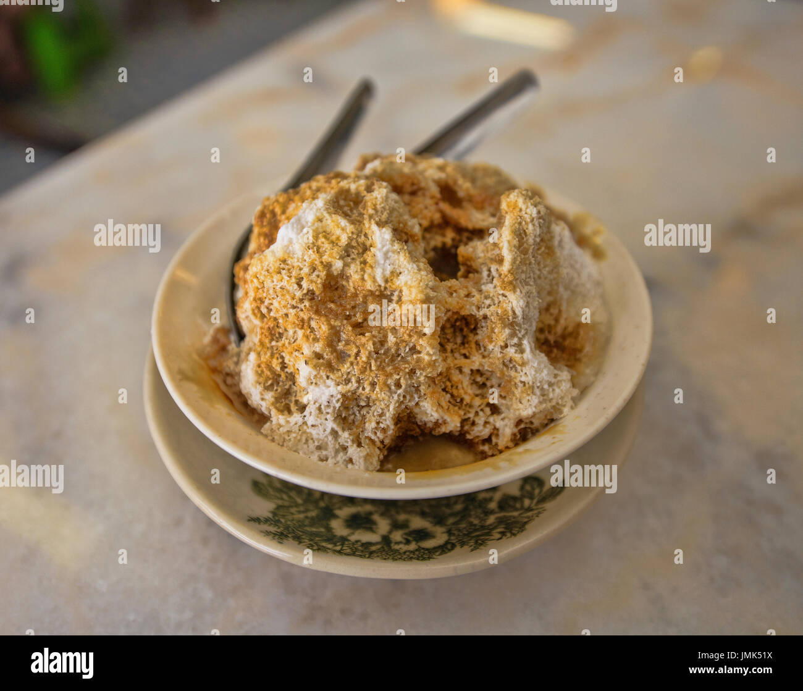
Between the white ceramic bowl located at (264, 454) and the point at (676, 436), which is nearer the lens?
the white ceramic bowl located at (264, 454)

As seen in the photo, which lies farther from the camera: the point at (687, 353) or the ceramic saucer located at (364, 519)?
the point at (687, 353)

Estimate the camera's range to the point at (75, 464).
31.8cm

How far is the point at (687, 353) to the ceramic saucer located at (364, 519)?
14.4cm

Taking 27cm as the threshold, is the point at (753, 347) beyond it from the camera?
yes

